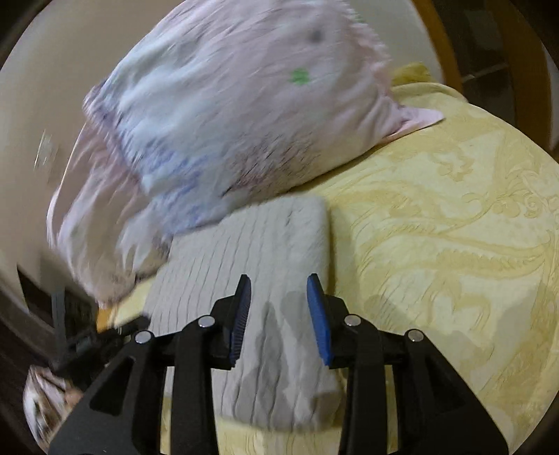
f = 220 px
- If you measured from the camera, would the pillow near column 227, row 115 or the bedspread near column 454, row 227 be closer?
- The bedspread.
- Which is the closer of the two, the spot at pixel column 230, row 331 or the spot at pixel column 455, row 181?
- The spot at pixel column 230, row 331.
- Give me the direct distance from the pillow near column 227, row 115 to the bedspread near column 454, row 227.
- 25.7 centimeters.
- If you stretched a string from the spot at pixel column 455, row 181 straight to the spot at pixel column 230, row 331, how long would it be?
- 23.2 centimeters.
